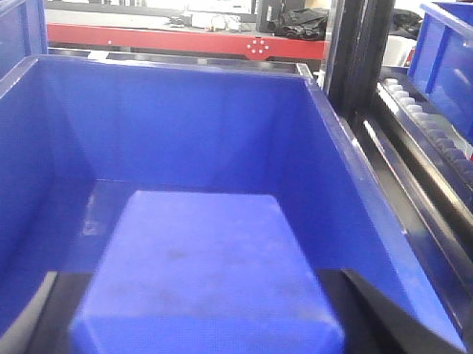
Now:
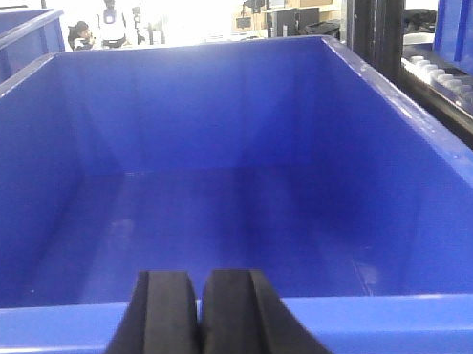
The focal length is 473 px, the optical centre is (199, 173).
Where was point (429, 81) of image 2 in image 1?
[397, 112]
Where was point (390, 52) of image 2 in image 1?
[367, 77]
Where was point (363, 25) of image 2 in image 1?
[346, 45]
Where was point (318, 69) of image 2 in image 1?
[297, 108]
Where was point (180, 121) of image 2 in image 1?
[157, 137]
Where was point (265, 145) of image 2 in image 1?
[236, 170]
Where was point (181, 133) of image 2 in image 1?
[157, 148]
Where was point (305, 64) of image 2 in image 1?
[285, 101]
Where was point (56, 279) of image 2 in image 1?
[22, 295]
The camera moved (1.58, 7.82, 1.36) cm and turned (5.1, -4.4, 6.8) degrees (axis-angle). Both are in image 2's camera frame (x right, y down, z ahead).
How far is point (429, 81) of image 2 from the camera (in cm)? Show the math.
Same point in image 1: (397, 112)
Lens distortion: small
Without the rotation = (397, 112) rotated by (-5.1, 4.4, -6.8) degrees = (432, 127)
Disparity in y = 127 - 81 = 46 px
Pixels from centre = 127 - 173 = -46 px
Depth = (focal length × move down - pixels from centre × move ahead) / disparity = (473 × 7.82 - (-46) × 1.36) / 46 = (3698.86 - (-62.56)) / 46 = 3761.42 / 46 = 81.8 cm
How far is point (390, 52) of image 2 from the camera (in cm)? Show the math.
Same point in image 1: (367, 77)
Lens distortion: small
Without the rotation = (367, 77) rotated by (-5.1, 4.4, -6.8) degrees = (396, 96)
Disparity in y = 96 - 52 = 44 px
Pixels from centre = 96 - 173 = -77 px
Depth = (focal length × move down - pixels from centre × move ahead) / disparity = (473 × 7.82 - (-77) × 1.36) / 44 = (3698.86 - (-104.72)) / 44 = 3803.58 / 44 = 86.4 cm
